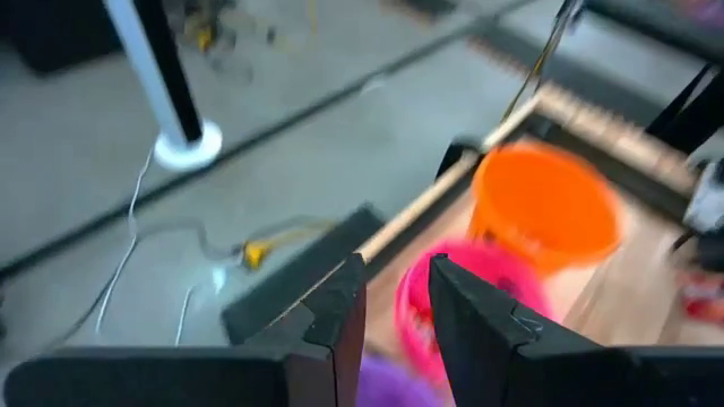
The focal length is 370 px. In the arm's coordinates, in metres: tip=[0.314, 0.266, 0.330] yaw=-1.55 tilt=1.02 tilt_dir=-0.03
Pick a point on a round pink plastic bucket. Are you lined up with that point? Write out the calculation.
Round pink plastic bucket: at (481, 258)
Where the gripper would land if lowered straight down: below the image
Gap right in the image ≈ 0.135 m
Gap up in the image ≈ 0.151 m
Image right, in the arm's axes = (cos(yaw), sin(yaw)) = (cos(-1.55), sin(-1.55)) = (0.021, -1.000)
Image up, in the arm's axes = (-sin(yaw), cos(yaw)) = (1.000, 0.021)
Move = gap right * image right + gap up * image up = 0.135 * (0.021, -1.000) + 0.151 * (1.000, 0.021) = (0.154, -0.132) m
Goal = tip + move = (0.314, 0.266) + (0.154, -0.132) = (0.468, 0.134) m
Length of the move = sqrt(0.154^2 + (-0.132)^2) = 0.203 m
Lined up (within 0.02 m)? 0.203 >= 0.02, so no
